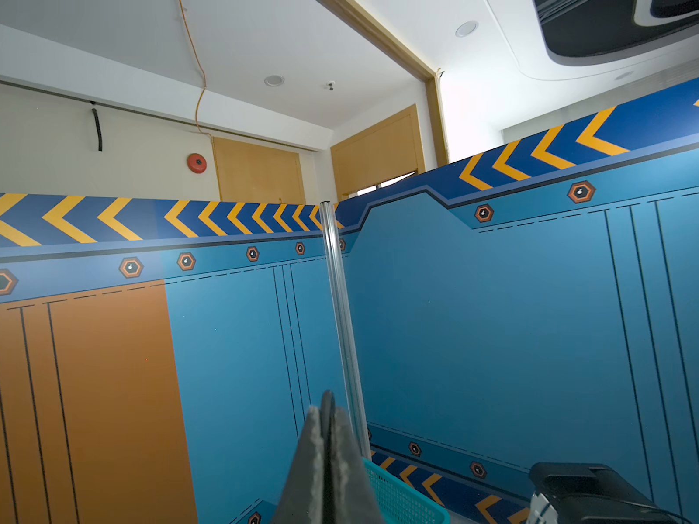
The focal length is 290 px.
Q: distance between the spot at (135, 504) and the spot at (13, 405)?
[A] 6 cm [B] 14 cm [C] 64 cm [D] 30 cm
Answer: [D]
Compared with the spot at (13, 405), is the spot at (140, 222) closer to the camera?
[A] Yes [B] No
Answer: [B]
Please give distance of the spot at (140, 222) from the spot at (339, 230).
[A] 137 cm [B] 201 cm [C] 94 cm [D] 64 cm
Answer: [D]
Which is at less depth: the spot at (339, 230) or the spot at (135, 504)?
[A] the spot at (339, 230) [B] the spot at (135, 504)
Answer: [B]
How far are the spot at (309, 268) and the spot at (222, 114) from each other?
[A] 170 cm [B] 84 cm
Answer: [A]
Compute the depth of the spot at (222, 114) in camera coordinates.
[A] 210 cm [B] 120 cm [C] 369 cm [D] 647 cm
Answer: [A]
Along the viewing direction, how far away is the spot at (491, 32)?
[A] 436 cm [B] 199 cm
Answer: [B]
